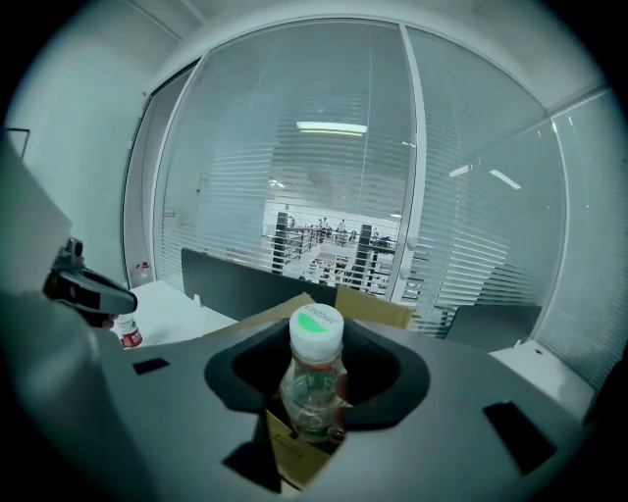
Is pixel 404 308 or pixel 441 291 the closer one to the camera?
pixel 404 308

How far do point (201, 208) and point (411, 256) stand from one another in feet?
2.779

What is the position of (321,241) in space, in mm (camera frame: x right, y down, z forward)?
(18, -12, 489)

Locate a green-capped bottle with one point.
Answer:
(315, 377)

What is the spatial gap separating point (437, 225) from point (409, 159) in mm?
225

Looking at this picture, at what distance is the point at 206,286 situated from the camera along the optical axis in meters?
0.522

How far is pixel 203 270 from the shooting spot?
0.514 metres

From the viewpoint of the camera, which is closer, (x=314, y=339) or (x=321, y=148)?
(x=314, y=339)

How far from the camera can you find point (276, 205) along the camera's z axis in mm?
506

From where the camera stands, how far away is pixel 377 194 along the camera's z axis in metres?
0.429

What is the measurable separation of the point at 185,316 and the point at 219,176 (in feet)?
1.954

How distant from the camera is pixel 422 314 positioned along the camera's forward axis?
417 millimetres

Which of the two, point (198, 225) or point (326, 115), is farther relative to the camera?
point (198, 225)

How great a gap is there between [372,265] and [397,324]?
0.223 meters

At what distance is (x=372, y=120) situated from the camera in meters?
0.390

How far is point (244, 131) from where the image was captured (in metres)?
0.478

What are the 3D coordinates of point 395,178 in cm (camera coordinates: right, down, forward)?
(25.1, -20.9, 40.8)

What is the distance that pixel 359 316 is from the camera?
1.024ft
